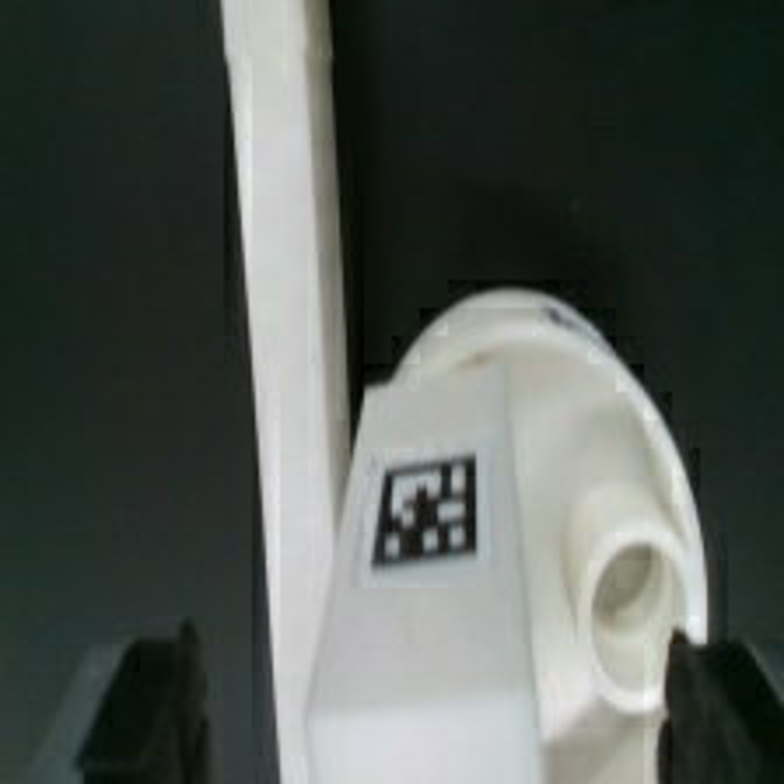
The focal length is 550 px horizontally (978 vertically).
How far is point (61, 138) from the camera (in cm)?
18.3
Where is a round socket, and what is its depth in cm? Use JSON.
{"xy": [635, 589], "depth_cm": 17.3}
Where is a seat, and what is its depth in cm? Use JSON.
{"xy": [554, 386], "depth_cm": 16.3}
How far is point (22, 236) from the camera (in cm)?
18.9
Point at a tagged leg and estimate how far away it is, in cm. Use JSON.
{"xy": [425, 554], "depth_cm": 10.1}
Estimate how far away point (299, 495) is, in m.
0.157
